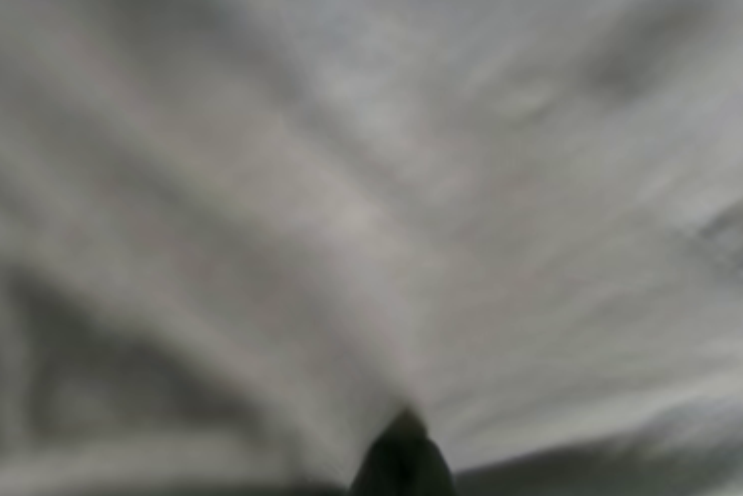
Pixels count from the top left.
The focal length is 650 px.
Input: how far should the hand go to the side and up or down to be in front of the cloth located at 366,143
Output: left: 0.004 m, up: 0.050 m
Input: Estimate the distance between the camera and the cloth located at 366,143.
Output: 0.072 m
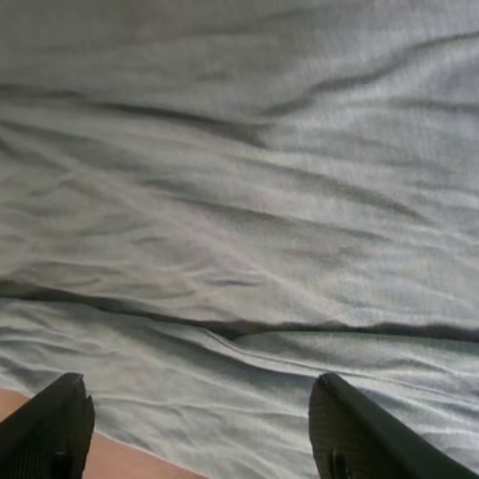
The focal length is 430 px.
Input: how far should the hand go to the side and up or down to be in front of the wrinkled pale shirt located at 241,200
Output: right: 0.019 m, up: 0.003 m
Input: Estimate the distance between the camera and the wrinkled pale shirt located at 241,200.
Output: 0.202 m
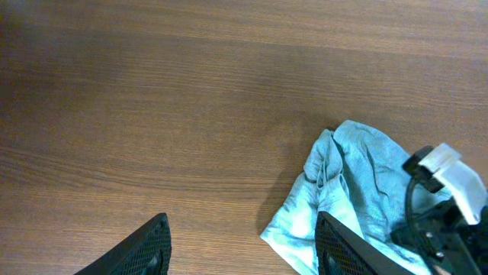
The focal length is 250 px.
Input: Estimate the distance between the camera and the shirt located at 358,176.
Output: 0.368 m
